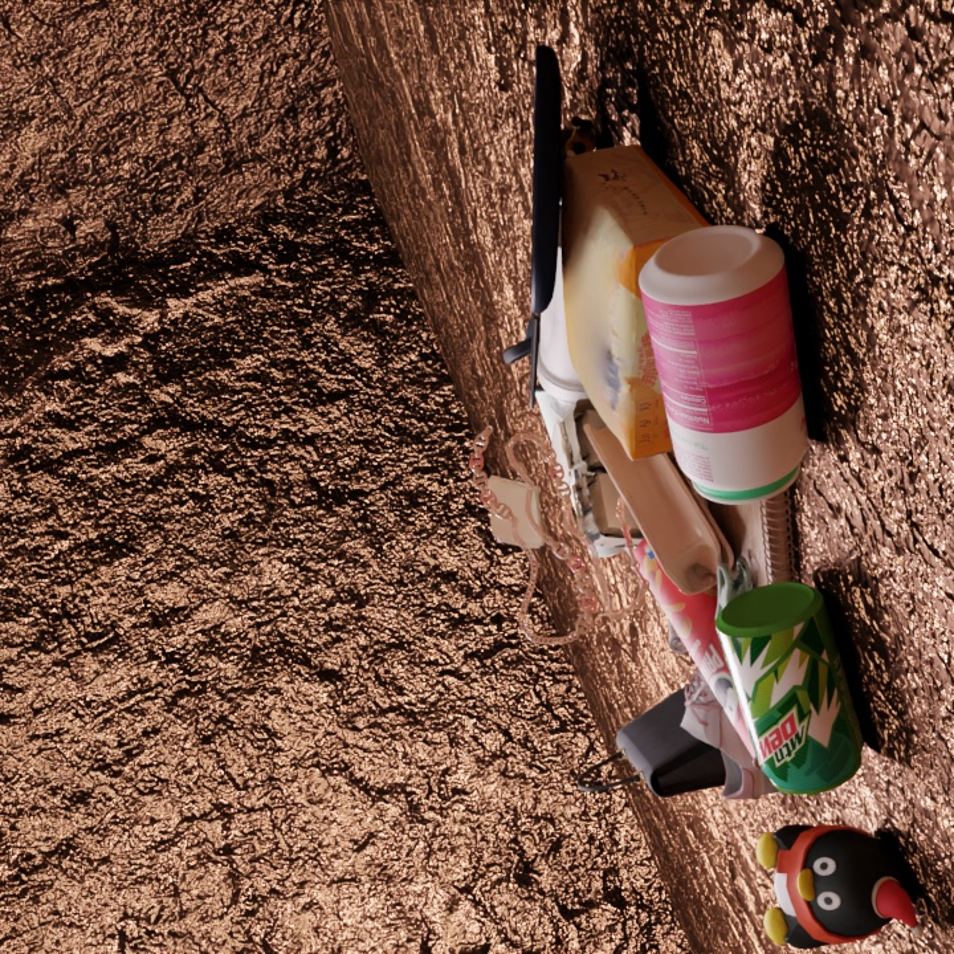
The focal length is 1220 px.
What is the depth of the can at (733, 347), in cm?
77.3
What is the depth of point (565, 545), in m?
0.986
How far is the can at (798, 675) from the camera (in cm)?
92.2
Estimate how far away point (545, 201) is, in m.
0.985
